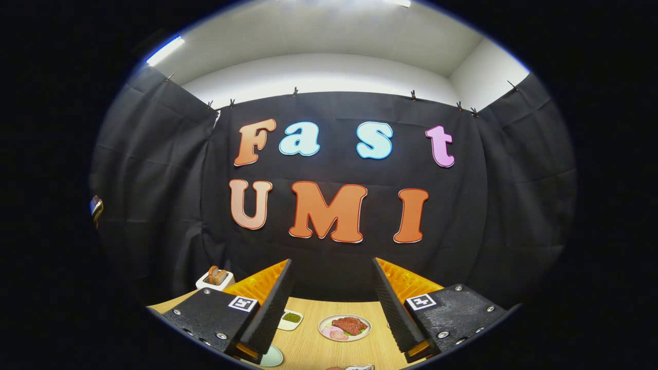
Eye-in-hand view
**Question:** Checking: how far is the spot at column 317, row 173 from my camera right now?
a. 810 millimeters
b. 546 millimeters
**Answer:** a

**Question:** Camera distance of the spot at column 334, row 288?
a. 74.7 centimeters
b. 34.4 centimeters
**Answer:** a

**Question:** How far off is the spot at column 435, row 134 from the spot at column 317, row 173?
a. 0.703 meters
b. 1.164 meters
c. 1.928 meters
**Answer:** a

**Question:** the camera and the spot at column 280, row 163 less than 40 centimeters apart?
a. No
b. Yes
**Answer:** a

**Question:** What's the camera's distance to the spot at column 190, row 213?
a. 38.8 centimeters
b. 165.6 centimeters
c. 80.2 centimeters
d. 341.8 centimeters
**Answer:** c

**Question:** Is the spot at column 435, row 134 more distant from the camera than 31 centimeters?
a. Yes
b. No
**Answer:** a

